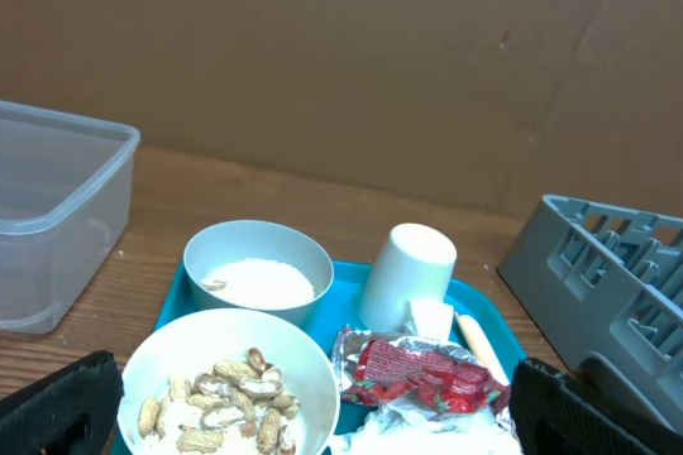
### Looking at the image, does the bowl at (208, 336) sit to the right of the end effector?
no

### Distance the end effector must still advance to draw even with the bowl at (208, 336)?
14 cm

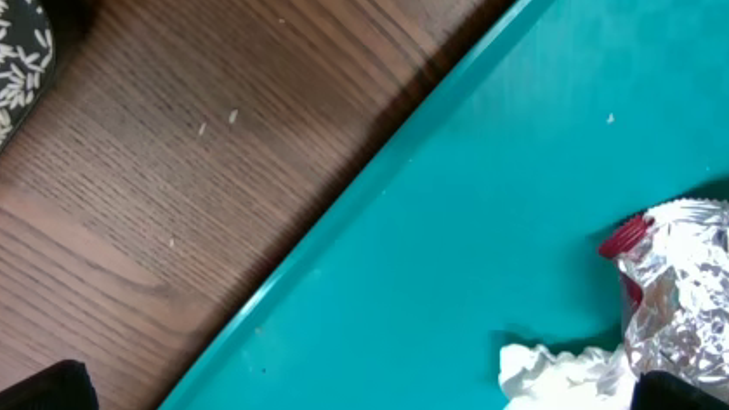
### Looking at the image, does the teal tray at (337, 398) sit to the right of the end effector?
no

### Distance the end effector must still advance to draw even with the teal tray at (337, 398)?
14 cm

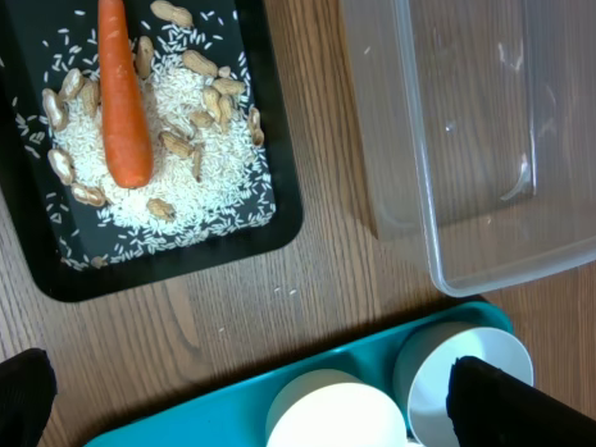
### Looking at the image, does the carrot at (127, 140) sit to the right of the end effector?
no

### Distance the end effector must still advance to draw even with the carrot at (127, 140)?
19 cm

